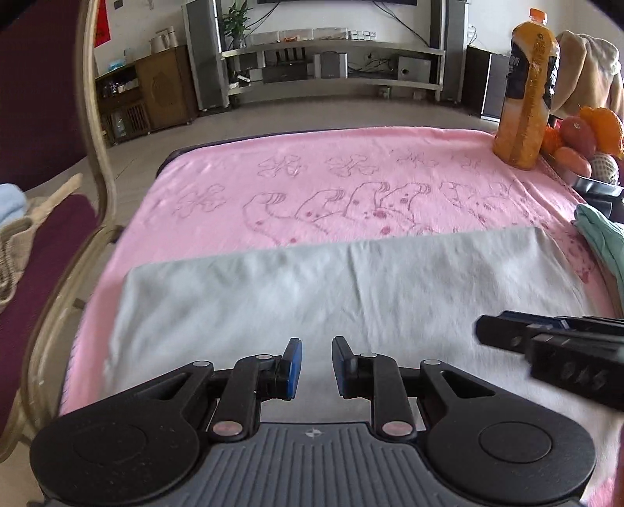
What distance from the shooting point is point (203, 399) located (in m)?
0.077

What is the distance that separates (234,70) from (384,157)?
201.3 centimetres

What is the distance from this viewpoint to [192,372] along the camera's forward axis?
86 millimetres

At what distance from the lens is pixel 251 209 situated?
29.0 cm

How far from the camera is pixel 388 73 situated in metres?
1.802

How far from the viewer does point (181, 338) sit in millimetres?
176

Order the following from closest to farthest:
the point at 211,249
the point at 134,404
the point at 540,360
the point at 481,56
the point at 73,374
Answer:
the point at 134,404, the point at 540,360, the point at 73,374, the point at 211,249, the point at 481,56

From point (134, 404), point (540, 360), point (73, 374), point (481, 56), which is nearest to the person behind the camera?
point (134, 404)

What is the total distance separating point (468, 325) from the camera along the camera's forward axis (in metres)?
0.177

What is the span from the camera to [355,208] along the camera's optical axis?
11.15 inches

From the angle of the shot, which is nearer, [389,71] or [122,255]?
[122,255]

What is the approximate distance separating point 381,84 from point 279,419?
222.9 centimetres

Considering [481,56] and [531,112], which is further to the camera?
[481,56]

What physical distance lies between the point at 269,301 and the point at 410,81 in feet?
7.313

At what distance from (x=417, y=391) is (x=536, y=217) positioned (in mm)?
321

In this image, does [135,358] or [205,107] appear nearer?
[135,358]

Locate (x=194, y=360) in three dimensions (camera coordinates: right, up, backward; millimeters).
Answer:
(-75, -53, -167)

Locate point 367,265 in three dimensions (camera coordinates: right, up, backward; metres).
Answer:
(0.041, 0.007, -0.218)

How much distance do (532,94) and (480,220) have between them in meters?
0.255

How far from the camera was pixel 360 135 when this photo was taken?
42.1 cm

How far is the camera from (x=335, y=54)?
1.575 m

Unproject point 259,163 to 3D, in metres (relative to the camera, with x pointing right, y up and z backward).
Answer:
(-0.073, 0.149, -0.363)

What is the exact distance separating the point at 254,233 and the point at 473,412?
0.237 meters
